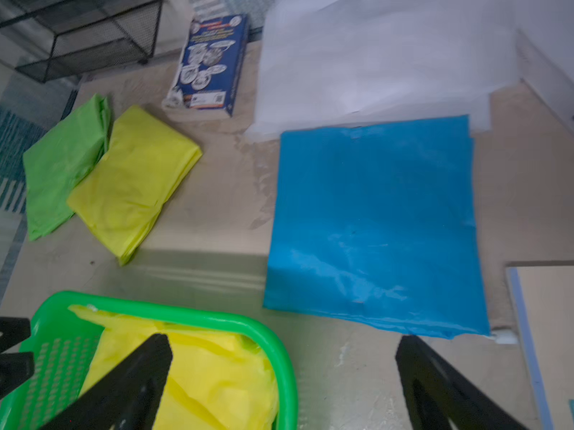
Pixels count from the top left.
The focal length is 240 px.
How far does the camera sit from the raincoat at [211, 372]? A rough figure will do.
roughly 11 inches
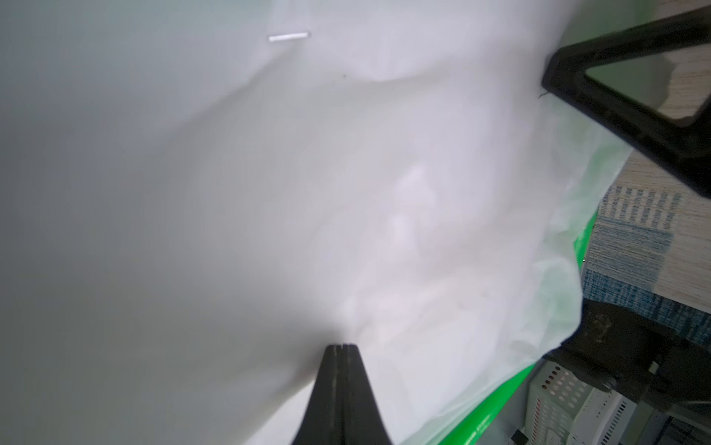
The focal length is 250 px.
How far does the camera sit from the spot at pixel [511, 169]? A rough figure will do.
roughly 5 inches
